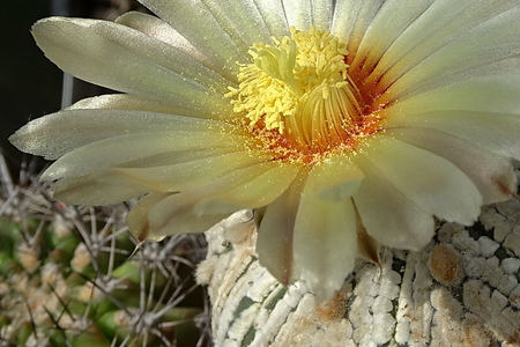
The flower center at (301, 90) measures 1.5 cm across.
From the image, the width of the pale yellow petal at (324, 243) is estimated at 0.6 cm.
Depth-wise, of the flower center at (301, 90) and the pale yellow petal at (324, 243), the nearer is the pale yellow petal.
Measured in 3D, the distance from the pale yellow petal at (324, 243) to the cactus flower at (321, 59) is 3.3 cm.
